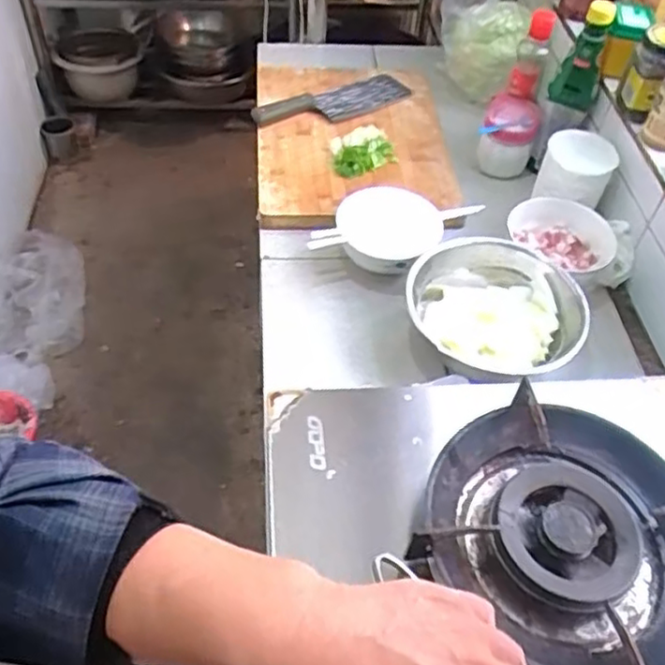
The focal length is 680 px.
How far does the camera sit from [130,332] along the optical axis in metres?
1.706

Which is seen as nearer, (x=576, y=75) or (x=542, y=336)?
(x=542, y=336)

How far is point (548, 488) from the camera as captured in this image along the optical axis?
58.7 centimetres

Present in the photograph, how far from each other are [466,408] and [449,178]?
421 mm

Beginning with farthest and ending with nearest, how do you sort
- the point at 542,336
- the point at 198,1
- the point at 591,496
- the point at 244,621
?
the point at 198,1 > the point at 542,336 > the point at 591,496 > the point at 244,621

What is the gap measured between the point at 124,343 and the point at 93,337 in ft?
0.250

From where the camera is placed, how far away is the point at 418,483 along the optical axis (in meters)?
0.619

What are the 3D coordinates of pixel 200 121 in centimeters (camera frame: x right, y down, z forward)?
(-41.4, -66.4, 212.9)

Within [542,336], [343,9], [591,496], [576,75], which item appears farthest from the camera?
[343,9]

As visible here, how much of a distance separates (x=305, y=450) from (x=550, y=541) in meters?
0.223

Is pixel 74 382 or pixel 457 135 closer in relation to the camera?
pixel 457 135

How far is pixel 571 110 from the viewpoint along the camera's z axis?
93.8cm

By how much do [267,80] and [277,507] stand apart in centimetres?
71.5

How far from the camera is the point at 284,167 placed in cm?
97.5

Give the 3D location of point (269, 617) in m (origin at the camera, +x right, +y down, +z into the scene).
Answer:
(-0.027, 0.124, 0.294)

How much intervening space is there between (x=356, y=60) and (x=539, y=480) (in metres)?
0.847

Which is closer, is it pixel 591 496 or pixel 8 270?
pixel 591 496

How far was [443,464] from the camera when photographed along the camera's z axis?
581 millimetres

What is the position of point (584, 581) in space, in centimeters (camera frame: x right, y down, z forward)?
(19.8, 19.5, 53.1)

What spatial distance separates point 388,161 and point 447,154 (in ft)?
0.312

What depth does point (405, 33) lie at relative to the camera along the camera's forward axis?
5.903ft

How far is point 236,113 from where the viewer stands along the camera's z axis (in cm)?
206.7

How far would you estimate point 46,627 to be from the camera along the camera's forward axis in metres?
0.307
